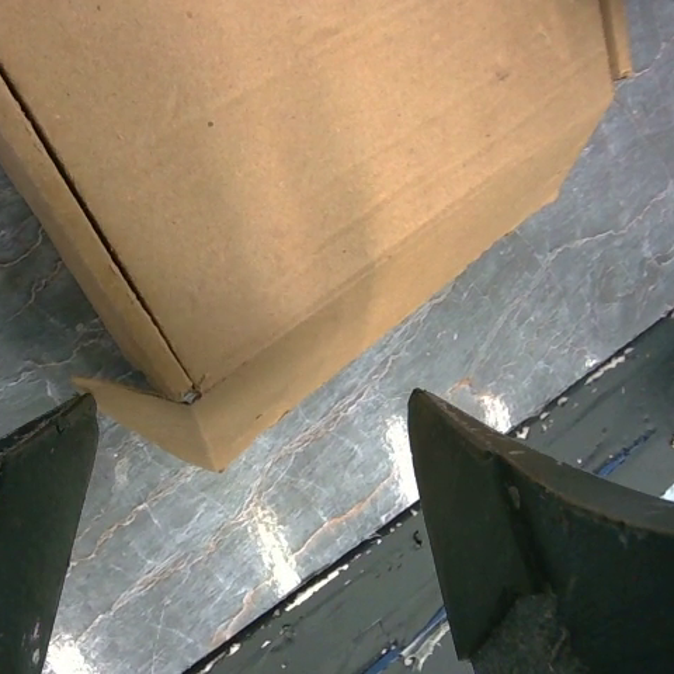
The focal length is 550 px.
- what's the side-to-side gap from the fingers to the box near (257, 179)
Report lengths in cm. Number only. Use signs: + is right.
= 0.2
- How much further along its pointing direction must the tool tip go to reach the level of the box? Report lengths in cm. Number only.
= 2.8
